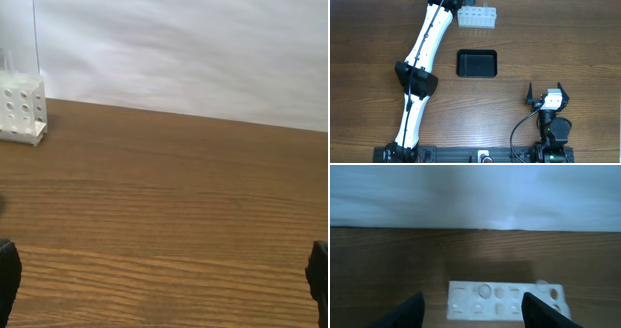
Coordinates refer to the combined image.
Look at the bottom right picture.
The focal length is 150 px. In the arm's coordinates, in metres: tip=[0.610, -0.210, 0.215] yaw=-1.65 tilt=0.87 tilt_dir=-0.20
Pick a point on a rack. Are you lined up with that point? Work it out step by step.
Rack: at (505, 300)
Spot straight below the gripper: (464, 304)
Offset right in the picture ≈ 0.059 m
Offset up in the picture ≈ 0.008 m
Picture right, in the arm's axes = (cos(yaw), sin(yaw)) = (cos(-1.65), sin(-1.65)) = (-0.079, -0.997)
Picture up, in the arm's axes = (-sin(yaw), cos(yaw)) = (0.997, -0.079)
Move = offset right × picture right + offset up × picture up = 0.059 × (-0.079, -0.997) + 0.008 × (0.997, -0.079) = (0.003, -0.059) m
Target = tip + move = (0.610, -0.210) + (0.003, -0.059) = (0.613, -0.269) m
Length of the move = √(0.003² + (-0.059)²) = 0.059 m
Lined up (within 0.02 m)? 0.059 ≥ 0.02, so no
